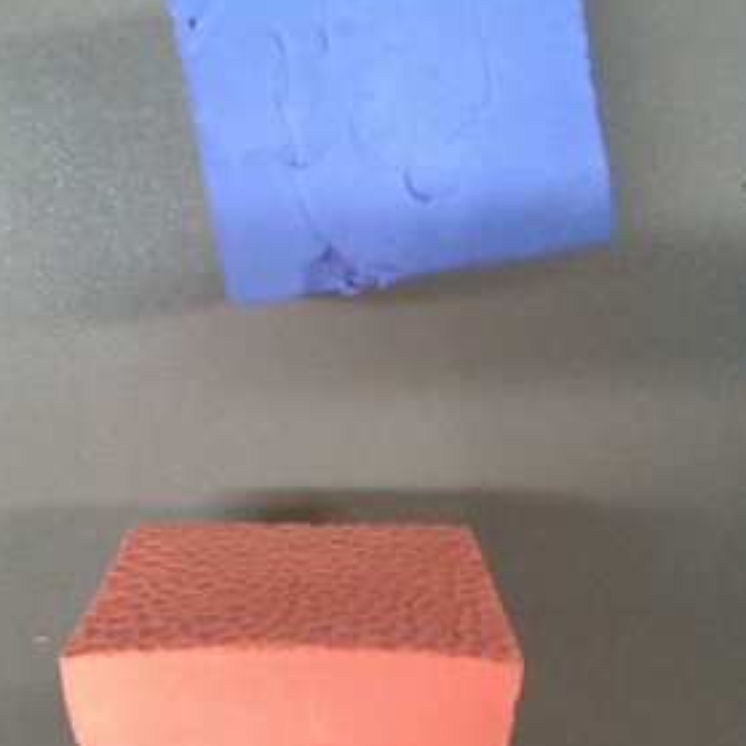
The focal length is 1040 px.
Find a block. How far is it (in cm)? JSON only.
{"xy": [381, 28], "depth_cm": 15.1}
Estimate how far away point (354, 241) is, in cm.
15.7
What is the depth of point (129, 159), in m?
0.21
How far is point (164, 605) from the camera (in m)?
0.14
